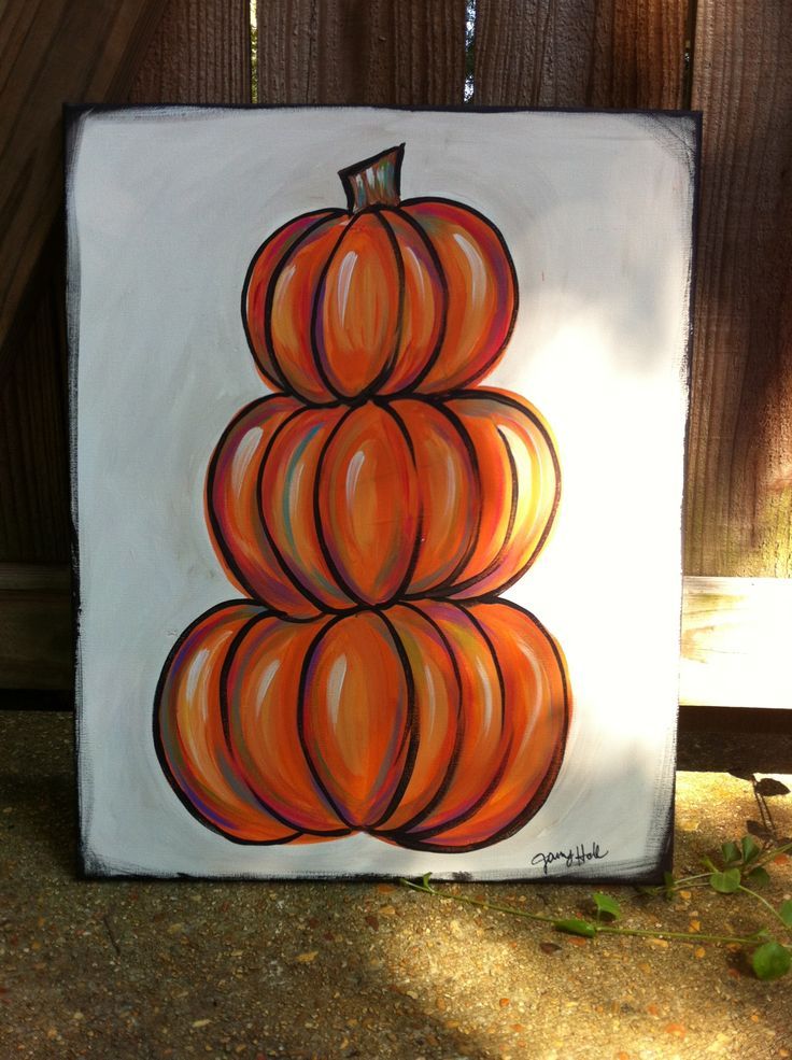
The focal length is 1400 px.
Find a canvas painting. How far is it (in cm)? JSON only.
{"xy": [379, 490], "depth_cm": 92.9}
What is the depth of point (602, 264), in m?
0.91
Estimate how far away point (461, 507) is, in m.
0.93
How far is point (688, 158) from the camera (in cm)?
91.3
